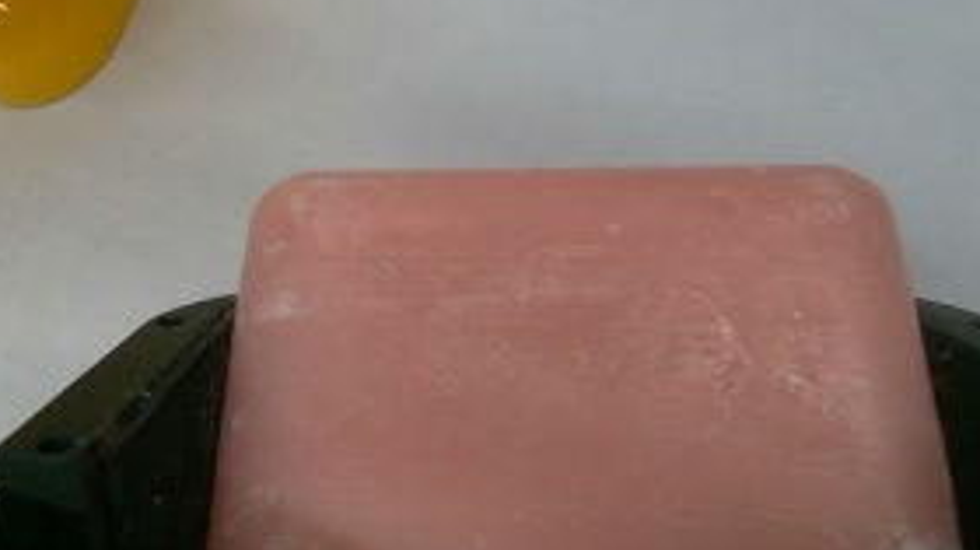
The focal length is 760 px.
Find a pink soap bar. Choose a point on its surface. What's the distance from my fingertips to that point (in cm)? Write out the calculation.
Where the fingertips would meet: at (559, 352), depth ~ 11.2 cm
Pink soap bar: at (579, 429), depth ~ 7.2 cm
Ahead = object depth - fingertip depth = 7.2 - 11.2 = -4.0 cm
Right of the fingertips ~ -0.1 cm
Down from the fingertips ~ 0.5 cm
Distance = sqrt(ahead**2 + right**2 + down**2) = sqrt((-4.0)**2 + (-0.1)**2 + 0.5**2) = 4.0 cm
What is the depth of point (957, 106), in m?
0.12
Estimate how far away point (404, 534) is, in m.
0.07
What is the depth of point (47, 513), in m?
0.06
